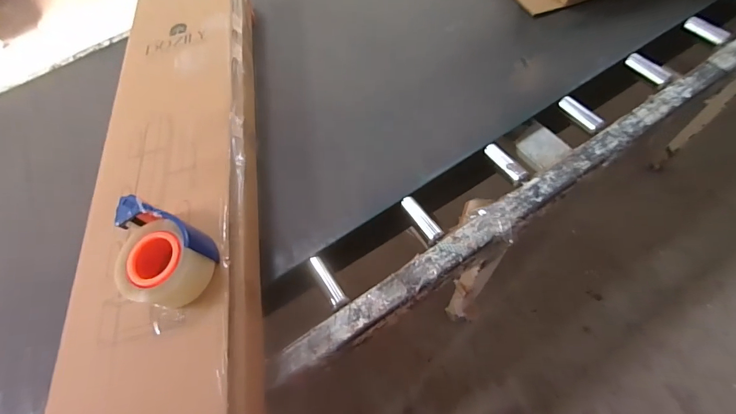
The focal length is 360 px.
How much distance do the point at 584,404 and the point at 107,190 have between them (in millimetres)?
1476

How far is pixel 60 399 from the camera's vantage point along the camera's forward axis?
1.537ft

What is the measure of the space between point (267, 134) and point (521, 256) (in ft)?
3.520

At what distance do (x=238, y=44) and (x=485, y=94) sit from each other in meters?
0.530

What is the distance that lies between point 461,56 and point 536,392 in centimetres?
110.9

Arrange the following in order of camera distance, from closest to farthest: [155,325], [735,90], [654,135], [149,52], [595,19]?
[155,325], [149,52], [595,19], [735,90], [654,135]

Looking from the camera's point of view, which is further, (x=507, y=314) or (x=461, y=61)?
(x=507, y=314)

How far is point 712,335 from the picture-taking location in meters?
1.281

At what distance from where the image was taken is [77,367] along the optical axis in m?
0.482

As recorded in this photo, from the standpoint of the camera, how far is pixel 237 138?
640 mm

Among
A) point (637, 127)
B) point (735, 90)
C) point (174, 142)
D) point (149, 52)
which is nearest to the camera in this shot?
point (174, 142)

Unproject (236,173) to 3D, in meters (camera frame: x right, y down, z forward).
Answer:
(-0.219, -0.056, 0.604)

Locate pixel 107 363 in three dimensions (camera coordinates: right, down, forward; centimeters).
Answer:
(-34.3, 20.6, 48.1)

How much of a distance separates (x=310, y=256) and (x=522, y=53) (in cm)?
65.0

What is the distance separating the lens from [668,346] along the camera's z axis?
4.197ft

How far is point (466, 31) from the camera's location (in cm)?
87.6

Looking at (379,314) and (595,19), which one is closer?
(379,314)

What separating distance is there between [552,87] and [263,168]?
24.38 inches

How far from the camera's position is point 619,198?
1.672m

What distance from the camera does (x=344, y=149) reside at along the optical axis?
2.293 ft

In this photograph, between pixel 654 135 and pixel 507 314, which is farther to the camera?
pixel 654 135

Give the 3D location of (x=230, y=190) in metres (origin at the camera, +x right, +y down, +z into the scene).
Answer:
(-0.219, -0.027, 0.581)

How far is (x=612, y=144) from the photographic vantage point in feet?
2.250
